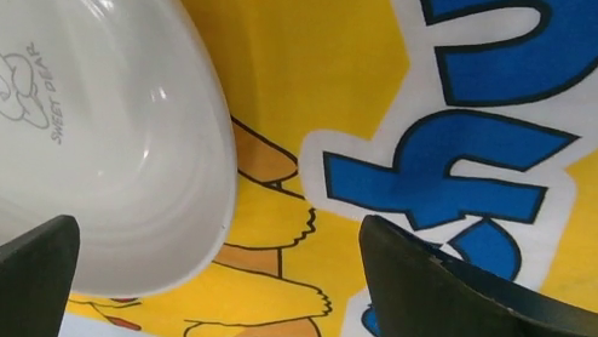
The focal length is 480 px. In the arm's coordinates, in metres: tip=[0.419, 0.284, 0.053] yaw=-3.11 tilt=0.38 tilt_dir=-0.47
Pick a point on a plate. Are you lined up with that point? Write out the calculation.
Plate: at (29, 80)
Where the gripper would land: (224, 208)
Offset right in the picture: about -0.083 m
Offset up in the picture: about 0.020 m
Picture right, in the arm's axes = (cos(yaw), sin(yaw)) = (cos(-3.11), sin(-3.11)) = (-1.000, -0.032)
Picture up, in the arm's axes = (-sin(yaw), cos(yaw)) = (0.032, -1.000)
Move = offset right * picture right + offset up * picture up = -0.083 * (-1.000, -0.032) + 0.020 * (0.032, -1.000) = (0.084, -0.017) m
New position = tip + move = (0.419, 0.284) + (0.084, -0.017) = (0.503, 0.267) m
Length of the move = sqrt(0.084^2 + (-0.017)^2) = 0.086 m
Lined up (within 0.02 m)? 0.086 >= 0.02, so no
